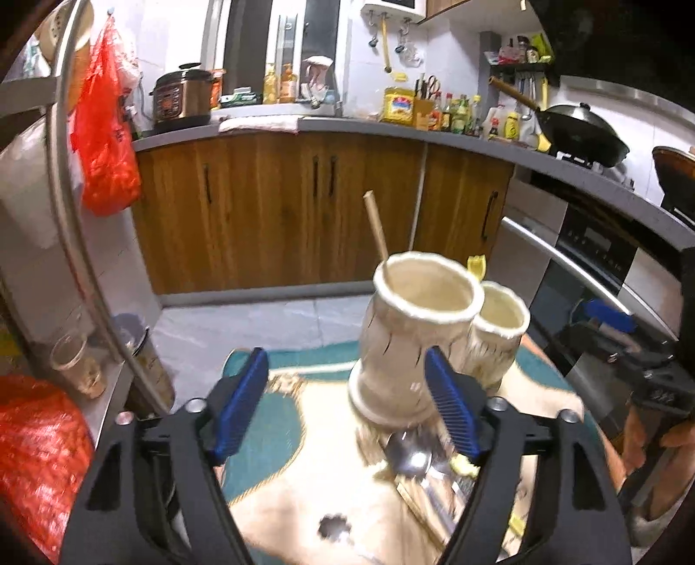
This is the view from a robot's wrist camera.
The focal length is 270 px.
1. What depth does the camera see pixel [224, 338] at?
1006 mm
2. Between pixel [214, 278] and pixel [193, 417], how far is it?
1135 mm
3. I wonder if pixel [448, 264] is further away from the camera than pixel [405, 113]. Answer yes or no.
no
